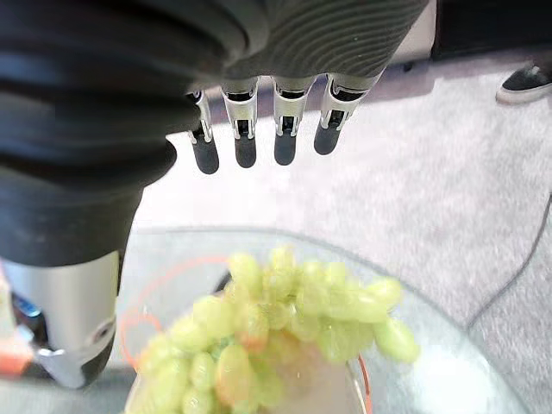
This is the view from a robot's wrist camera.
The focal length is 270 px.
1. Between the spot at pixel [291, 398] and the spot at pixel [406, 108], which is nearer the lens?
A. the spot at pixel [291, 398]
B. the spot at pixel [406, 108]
A.
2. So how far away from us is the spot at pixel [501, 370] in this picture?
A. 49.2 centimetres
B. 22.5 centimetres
A.
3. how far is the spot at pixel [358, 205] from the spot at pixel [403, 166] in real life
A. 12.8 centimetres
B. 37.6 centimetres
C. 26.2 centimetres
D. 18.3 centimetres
D.
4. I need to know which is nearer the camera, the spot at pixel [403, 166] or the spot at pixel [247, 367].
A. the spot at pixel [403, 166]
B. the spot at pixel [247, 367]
B.
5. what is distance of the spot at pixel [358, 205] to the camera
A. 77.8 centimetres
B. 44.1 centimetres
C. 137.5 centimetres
A.
